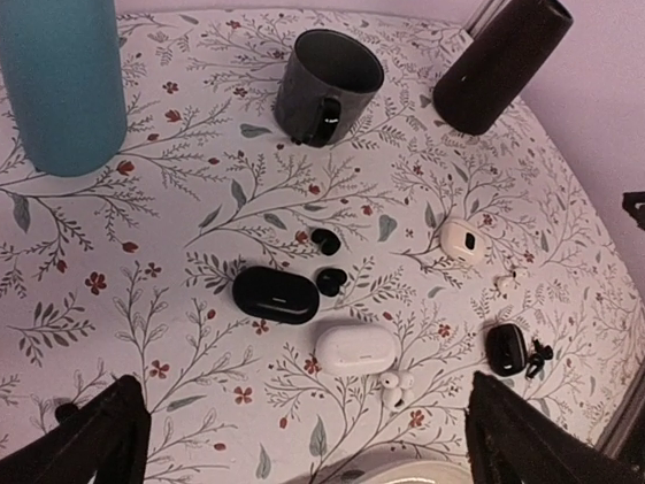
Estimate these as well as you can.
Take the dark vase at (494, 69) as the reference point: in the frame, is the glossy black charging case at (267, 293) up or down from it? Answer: down
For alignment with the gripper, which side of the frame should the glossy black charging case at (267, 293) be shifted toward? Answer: right
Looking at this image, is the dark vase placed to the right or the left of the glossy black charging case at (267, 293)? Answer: right
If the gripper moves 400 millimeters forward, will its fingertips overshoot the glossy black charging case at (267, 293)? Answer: yep
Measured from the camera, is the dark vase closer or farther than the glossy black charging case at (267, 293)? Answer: farther
